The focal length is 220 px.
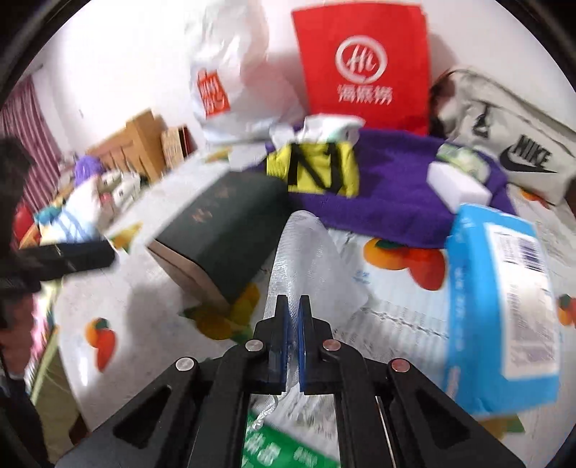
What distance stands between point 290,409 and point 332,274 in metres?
0.100

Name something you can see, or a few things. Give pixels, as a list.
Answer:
- blue tissue pack (500, 295)
- clear plastic bag (309, 259)

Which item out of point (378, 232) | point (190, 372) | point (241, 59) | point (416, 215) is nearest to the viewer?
point (190, 372)

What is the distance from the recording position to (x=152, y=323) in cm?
17.6

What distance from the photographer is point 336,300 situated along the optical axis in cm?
14.8

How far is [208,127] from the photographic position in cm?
42.9

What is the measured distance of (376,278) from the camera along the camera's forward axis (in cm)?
17.8

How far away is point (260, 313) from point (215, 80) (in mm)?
401

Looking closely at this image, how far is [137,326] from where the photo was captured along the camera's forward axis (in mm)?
175

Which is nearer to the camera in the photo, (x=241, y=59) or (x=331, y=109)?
(x=241, y=59)

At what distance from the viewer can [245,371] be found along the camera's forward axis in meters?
0.065

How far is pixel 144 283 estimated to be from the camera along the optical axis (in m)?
0.213

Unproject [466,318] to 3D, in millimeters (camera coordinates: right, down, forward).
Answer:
(109, 46, 102)

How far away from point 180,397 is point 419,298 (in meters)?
0.175

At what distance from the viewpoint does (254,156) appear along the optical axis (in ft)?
1.250

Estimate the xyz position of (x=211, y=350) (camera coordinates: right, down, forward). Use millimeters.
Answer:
(-65, 85, 155)

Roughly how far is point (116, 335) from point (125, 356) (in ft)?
0.106

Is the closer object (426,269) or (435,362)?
(435,362)
